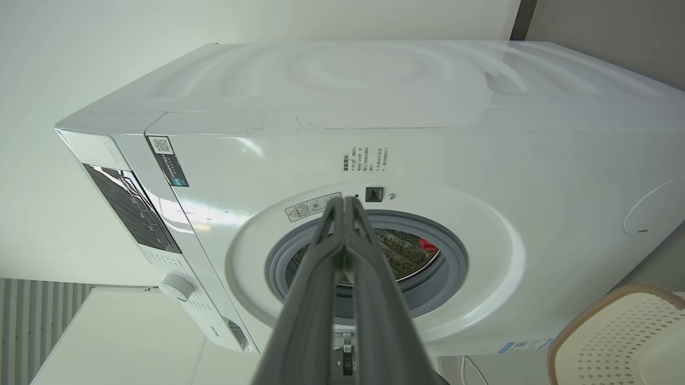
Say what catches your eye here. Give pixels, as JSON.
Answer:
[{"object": "clothes", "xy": [427, 245]}]

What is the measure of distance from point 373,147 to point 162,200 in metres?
0.269

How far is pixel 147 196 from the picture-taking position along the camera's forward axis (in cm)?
32.3

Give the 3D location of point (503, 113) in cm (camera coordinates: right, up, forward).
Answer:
(17.9, 8.3, 28.4)

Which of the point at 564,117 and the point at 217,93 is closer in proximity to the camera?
the point at 564,117

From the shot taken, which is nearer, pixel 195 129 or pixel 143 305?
pixel 195 129

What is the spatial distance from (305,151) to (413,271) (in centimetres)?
46.5

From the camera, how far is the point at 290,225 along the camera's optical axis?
14.77 inches

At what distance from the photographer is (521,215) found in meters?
0.331

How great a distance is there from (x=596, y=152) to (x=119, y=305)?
1.931 metres

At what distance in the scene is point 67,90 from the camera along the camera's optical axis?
0.776m

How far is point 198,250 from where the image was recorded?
0.387 meters

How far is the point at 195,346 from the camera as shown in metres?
1.182

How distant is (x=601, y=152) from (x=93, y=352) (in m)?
1.880

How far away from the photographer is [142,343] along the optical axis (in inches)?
47.49

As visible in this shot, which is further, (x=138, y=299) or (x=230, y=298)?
(x=138, y=299)

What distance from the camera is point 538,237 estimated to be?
14.11 inches

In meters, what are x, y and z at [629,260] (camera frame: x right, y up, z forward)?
(0.471, -0.116, 0.401)
